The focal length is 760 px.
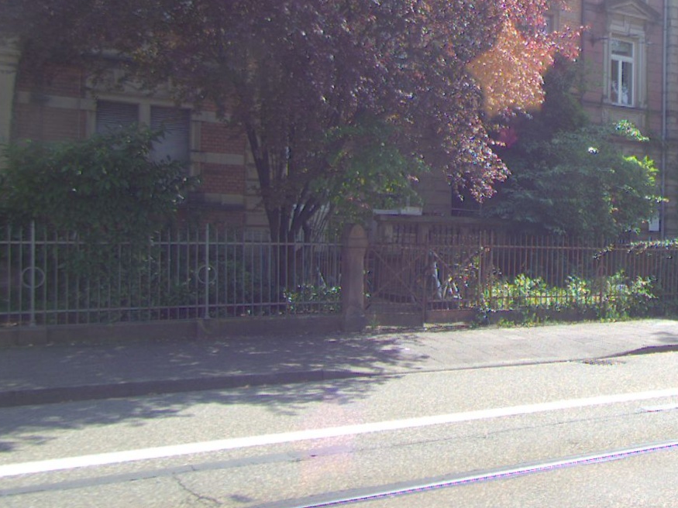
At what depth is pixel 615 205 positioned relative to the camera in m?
16.4

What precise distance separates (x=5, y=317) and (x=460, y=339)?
588cm

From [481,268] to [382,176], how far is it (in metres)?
2.82

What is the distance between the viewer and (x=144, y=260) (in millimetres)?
10621

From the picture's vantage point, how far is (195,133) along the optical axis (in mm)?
16703

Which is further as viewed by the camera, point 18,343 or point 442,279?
point 442,279

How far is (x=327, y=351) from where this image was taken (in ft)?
31.3

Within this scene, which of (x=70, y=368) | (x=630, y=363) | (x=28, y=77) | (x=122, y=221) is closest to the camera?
(x=70, y=368)

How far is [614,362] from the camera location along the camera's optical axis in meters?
9.14

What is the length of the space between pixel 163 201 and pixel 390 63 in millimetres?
3558

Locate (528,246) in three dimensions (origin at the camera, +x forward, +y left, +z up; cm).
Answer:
(1592, -406, 15)

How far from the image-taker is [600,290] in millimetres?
13676

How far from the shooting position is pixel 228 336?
1036 centimetres

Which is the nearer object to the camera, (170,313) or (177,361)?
(177,361)

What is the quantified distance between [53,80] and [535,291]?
10050 mm

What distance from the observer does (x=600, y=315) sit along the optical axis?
13.2 meters

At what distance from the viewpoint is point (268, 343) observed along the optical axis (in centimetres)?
991

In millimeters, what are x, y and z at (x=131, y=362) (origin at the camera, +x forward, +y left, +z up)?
(8555, 2158, -1098)

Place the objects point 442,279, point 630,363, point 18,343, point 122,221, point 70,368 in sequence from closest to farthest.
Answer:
1. point 70,368
2. point 630,363
3. point 18,343
4. point 122,221
5. point 442,279

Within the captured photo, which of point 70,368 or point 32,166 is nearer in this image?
point 70,368

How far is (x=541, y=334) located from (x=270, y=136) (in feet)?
15.8

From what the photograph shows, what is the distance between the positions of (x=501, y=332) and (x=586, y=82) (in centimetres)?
1204

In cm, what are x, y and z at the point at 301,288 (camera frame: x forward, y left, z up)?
(1176, 54, -50)
